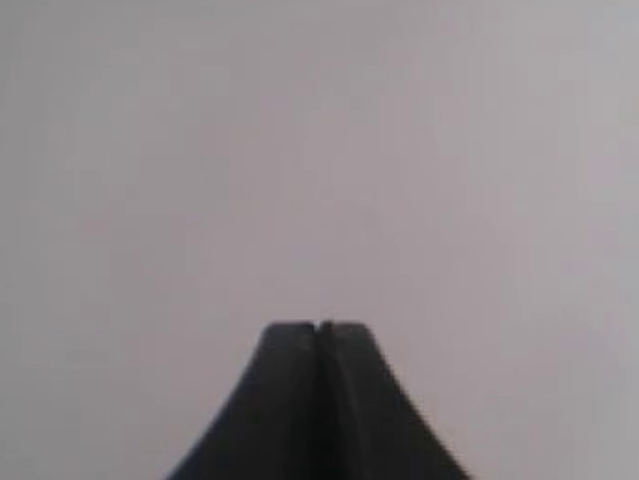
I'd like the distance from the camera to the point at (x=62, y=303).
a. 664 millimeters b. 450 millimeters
a.
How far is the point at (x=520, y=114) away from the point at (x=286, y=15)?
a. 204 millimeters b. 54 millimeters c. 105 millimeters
a.
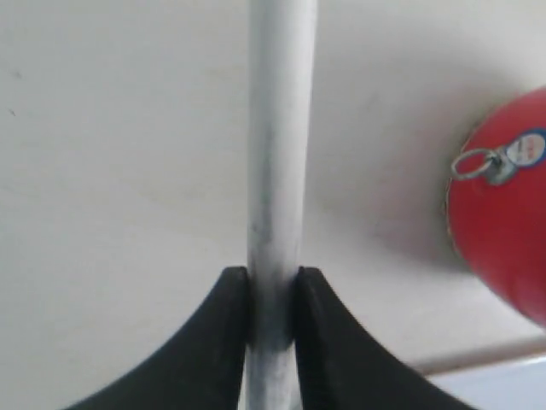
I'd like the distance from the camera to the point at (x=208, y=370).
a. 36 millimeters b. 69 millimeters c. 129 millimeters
b.
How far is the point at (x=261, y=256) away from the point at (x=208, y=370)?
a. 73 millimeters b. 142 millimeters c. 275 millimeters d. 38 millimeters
d.
